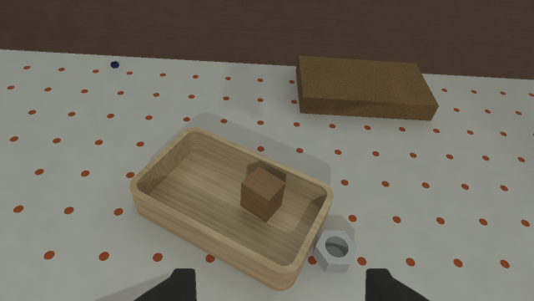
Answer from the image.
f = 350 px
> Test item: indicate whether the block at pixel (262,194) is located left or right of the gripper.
left
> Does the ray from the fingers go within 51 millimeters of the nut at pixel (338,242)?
no
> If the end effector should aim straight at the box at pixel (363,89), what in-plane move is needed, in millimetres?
109 right; 82 up
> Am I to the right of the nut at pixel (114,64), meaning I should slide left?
yes
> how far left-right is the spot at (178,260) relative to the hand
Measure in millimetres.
86 left
